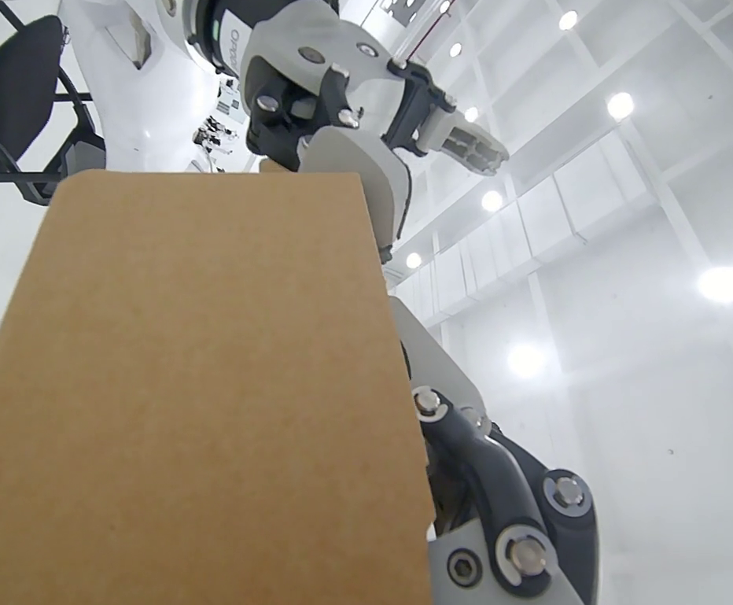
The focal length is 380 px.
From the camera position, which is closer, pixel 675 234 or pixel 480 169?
pixel 480 169

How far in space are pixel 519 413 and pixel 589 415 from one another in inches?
30.36

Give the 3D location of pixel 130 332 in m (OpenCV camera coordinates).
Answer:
(-0.045, 0.006, 0.072)

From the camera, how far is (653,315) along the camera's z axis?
3496 millimetres

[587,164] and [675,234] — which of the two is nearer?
[675,234]

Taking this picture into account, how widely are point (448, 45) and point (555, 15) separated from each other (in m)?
2.279

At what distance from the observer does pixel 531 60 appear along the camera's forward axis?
5546 mm

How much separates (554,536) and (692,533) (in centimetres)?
408.7

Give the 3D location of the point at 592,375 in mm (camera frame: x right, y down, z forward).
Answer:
(2334, 754, 3740)

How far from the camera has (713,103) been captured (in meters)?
3.559

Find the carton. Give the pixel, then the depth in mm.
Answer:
(193, 429), 62 mm

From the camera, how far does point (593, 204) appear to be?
4143 mm

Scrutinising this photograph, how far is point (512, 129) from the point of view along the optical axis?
556.3 centimetres

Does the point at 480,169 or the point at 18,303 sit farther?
the point at 480,169

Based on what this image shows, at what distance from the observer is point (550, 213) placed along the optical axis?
4.558m

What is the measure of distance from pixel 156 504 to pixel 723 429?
4131 mm

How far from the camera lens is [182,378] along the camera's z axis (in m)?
0.068

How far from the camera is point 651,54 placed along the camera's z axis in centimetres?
418.3
